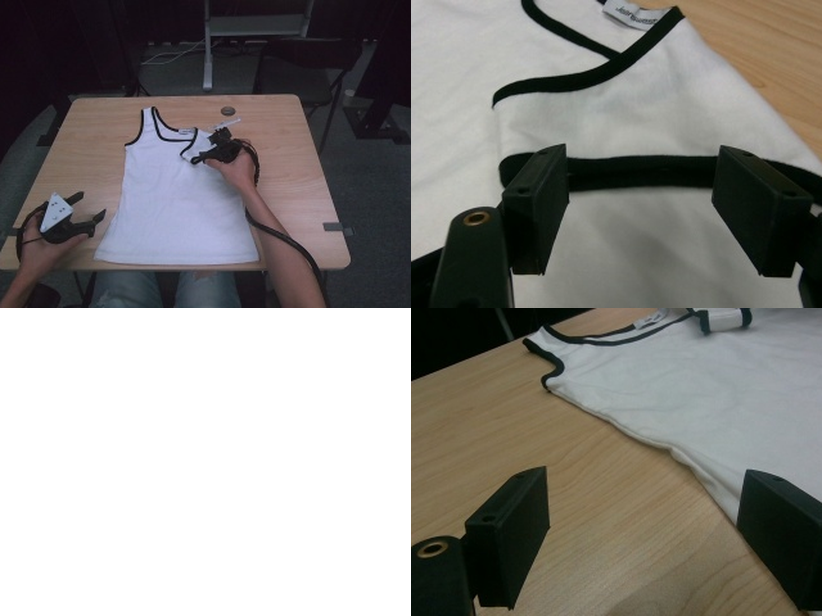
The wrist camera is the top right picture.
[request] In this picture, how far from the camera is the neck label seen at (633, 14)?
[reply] approximately 19.2 centimeters
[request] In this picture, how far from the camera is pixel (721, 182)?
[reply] approximately 9.3 centimeters
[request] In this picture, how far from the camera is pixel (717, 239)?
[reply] approximately 11.9 centimeters
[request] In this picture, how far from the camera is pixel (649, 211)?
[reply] approximately 12.6 centimeters
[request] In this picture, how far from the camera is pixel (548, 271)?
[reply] approximately 11.5 centimeters
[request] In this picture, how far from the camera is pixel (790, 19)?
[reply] approximately 18.6 centimeters
